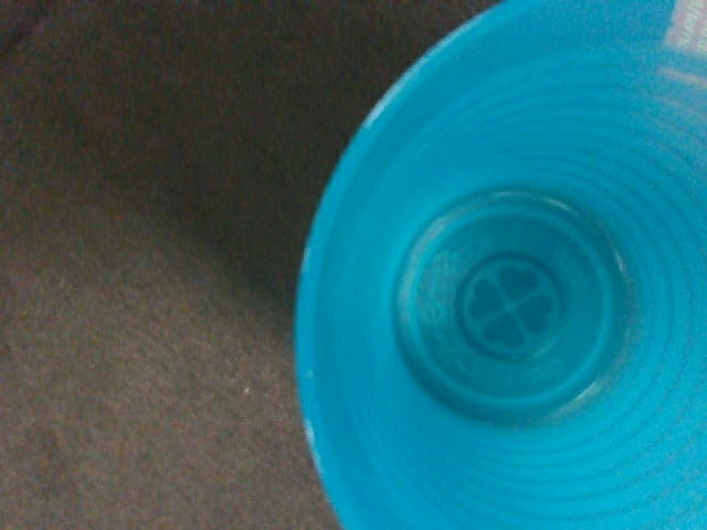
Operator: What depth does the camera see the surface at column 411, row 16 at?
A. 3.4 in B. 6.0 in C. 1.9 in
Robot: B
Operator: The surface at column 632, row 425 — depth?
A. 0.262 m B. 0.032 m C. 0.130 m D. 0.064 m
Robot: C
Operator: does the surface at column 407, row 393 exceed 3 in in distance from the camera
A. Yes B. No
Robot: A
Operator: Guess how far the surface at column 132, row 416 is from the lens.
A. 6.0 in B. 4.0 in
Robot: A
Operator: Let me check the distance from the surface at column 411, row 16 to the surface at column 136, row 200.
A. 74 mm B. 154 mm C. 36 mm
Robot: A
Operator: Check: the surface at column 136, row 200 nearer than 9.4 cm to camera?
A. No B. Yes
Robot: A
